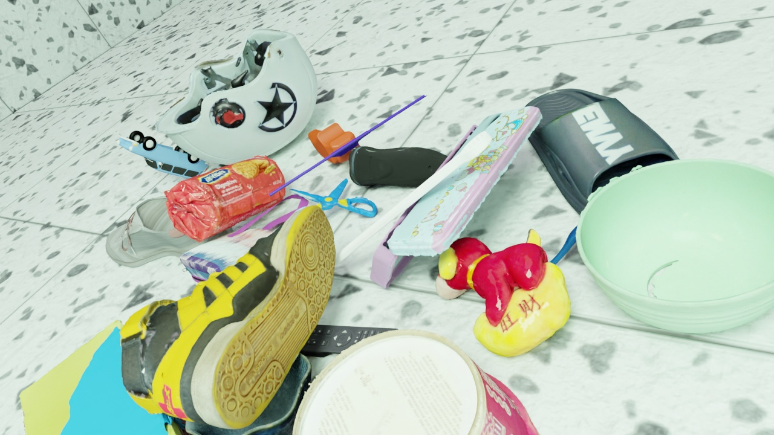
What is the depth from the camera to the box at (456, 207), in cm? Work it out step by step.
Edges: (527, 106), (383, 287)
Actual span across the line of sight: about 23.5 cm
Span in the image = sqrt((527 - 383)^2 + (287 - 106)^2) = 231 px
Focal length: about 550 px
Distance from the camera = focal length * actual span / span in the image = 550 * 23.5 / 231 = 56.0 cm
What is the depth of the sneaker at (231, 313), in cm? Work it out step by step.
Edges: (123, 383), (334, 252)
Actual span across the line of sight: about 22.2 cm
Span in the image = sqrt((334 - 123)^2 + (383 - 252)^2) = 248 px
Distance from the camera = focal length * actual span / span in the image = 550 * 22.2 / 248 = 49.2 cm
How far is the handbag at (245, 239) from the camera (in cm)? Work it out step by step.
Edges: (185, 269), (308, 202)
Actual span across the line of sight: about 17.4 cm
Span in the image = sqrt((308 - 185)^2 + (269 - 202)^2) = 140 px
Distance from the camera = focal length * actual span / span in the image = 550 * 17.4 / 140 = 68.4 cm
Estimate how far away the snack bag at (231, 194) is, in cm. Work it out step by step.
Edges: (170, 220), (280, 168)
Actual span across the line of sight: about 16.0 cm
Span in the image = sqrt((280 - 170)^2 + (220 - 168)^2) = 122 px
Distance from the camera = focal length * actual span / span in the image = 550 * 16.0 / 122 = 72.1 cm
